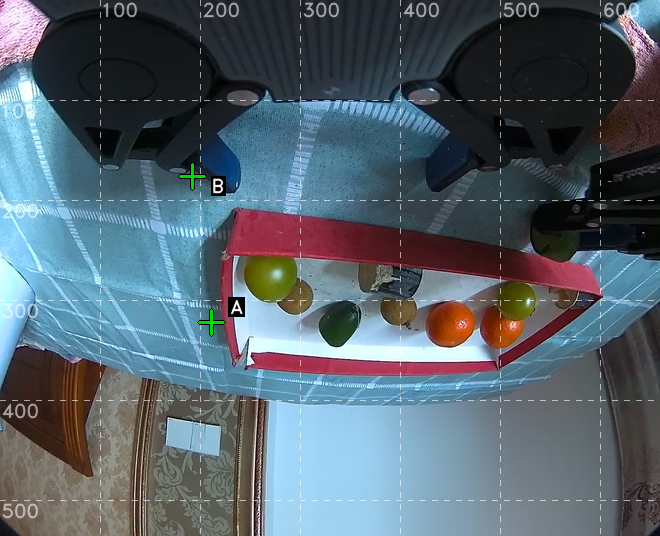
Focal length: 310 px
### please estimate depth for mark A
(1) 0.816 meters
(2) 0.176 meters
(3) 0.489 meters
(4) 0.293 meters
(4)

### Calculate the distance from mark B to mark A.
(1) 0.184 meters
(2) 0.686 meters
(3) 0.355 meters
(1)

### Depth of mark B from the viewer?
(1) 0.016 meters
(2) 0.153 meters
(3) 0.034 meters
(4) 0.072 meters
(2)

